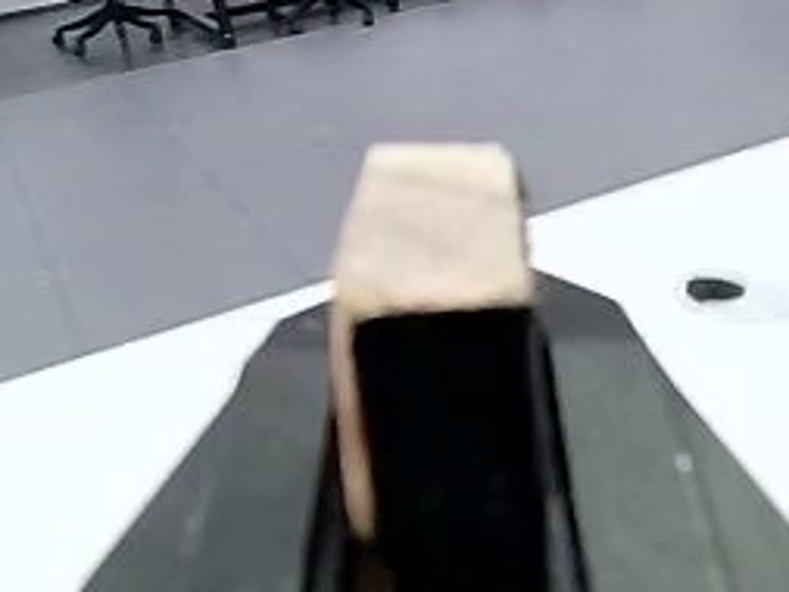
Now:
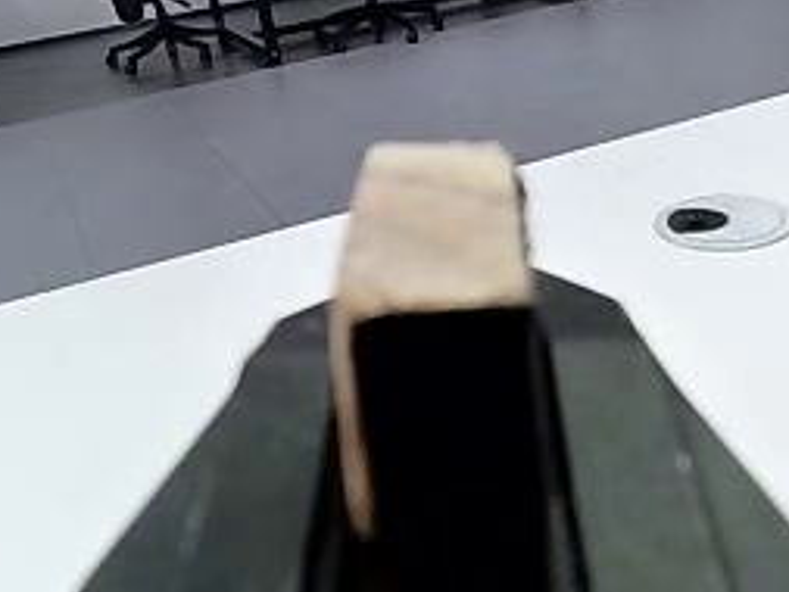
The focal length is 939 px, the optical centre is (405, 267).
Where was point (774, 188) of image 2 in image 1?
[782, 248]
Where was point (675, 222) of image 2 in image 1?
[694, 290]
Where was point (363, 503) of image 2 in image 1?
on the gripper
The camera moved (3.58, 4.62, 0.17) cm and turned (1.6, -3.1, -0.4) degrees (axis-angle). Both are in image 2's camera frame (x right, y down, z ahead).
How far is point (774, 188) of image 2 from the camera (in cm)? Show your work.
Match in image 1: (782, 248)
Lens distortion: small
Corrected for the turn = (782, 248) rotated by (-1.6, 3.1, 0.4) degrees = (842, 277)
Shift in y = 277 - 188 = 89 px
Pixels from centre = 277 - 267 = 10 px
Depth = (focal length · move down - pixels from centre · move ahead) / shift = (939 · 4.62 - 10 · 0.17) / 89 = (4338.18 - 1.7) / 89 = 4336.48 / 89 = 48.7 cm
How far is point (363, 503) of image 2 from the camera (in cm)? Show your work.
Match in image 1: it moves with the camera, so can't triangulate
Depth ≈ 6.9 cm
